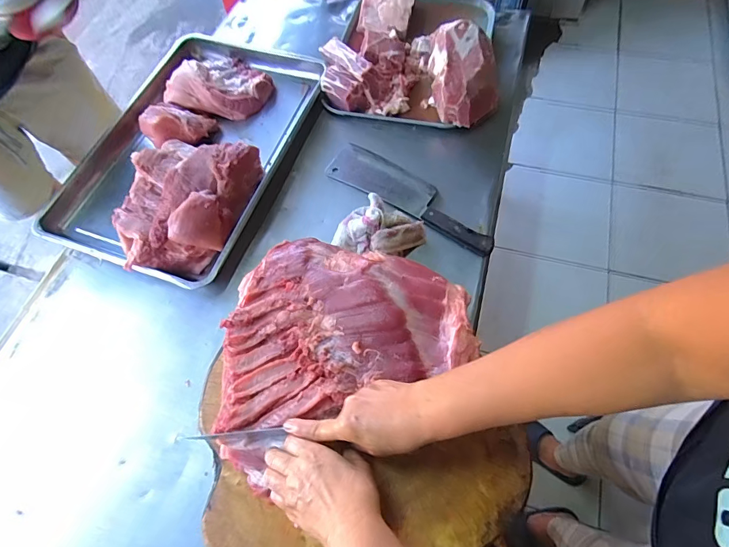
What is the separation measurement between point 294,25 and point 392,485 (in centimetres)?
103.0

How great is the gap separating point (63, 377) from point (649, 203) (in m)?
1.868

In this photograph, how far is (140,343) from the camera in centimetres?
68.7

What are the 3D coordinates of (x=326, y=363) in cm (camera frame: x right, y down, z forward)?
(-4.7, 11.1, 49.4)

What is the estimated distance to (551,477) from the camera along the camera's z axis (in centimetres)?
111.6

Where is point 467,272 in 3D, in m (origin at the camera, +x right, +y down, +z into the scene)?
(0.179, -0.001, 0.695)

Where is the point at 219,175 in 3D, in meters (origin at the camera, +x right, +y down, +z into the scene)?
(-0.263, -0.178, 0.726)

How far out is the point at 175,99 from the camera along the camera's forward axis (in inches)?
33.82

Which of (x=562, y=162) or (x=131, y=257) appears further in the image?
(x=562, y=162)

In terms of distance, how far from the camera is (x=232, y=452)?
485mm

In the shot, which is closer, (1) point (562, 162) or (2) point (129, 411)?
(2) point (129, 411)

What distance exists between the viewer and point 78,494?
1.892ft

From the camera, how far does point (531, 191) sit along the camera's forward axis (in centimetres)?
159.6

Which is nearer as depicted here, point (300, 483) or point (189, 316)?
point (300, 483)

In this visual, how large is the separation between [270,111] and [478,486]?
0.831 m

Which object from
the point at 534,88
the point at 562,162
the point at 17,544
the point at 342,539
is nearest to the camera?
the point at 342,539

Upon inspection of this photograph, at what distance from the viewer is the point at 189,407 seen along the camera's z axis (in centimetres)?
63.0

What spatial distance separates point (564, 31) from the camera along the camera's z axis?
1915 mm

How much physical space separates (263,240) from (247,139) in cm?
26.2

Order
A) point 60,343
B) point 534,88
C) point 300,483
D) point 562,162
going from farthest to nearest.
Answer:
point 534,88
point 562,162
point 60,343
point 300,483

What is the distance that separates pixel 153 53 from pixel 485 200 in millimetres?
2217

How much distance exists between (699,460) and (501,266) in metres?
1.022

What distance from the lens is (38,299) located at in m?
0.725
